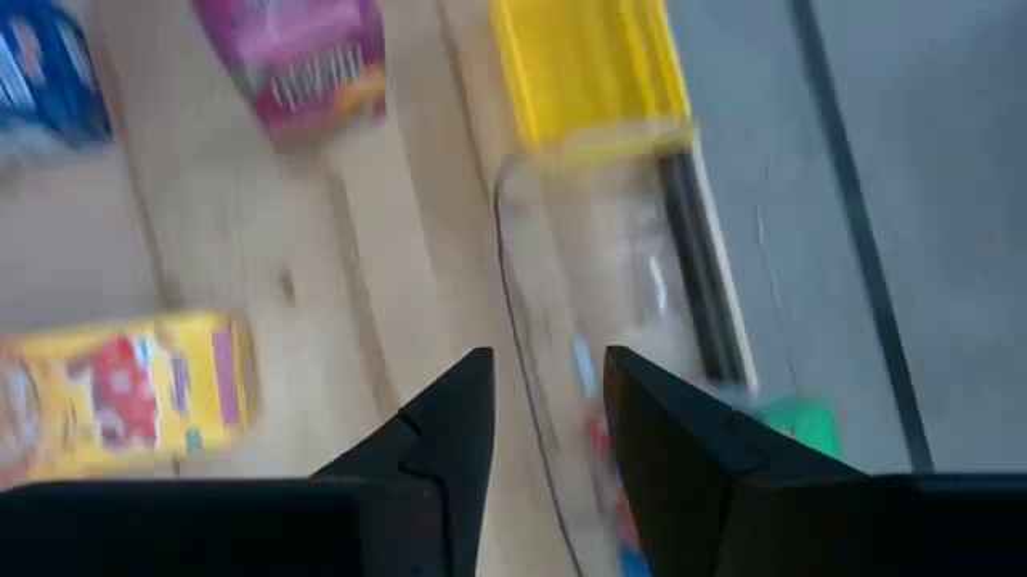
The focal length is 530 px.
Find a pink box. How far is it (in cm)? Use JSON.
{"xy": [300, 47], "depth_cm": 23.1}
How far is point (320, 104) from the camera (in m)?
0.285
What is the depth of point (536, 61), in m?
0.387
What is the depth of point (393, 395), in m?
0.342
